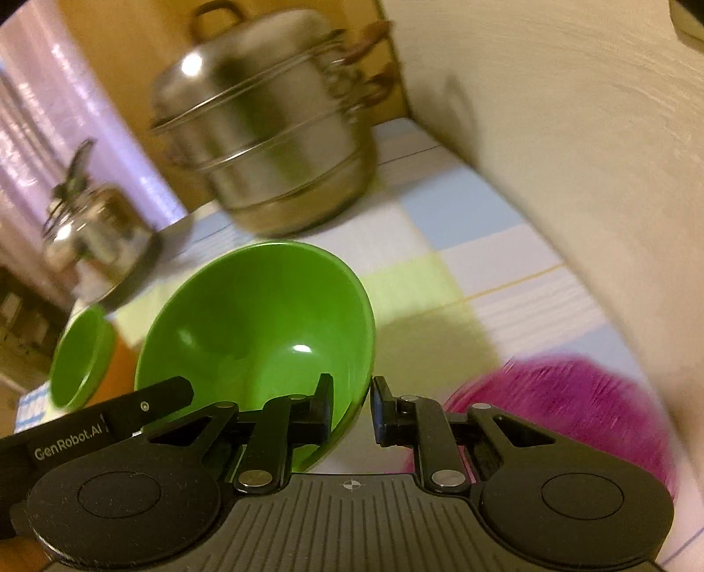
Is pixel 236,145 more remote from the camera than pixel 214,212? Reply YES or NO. NO
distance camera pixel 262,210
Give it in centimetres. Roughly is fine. 40cm
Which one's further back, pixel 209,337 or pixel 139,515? Pixel 209,337
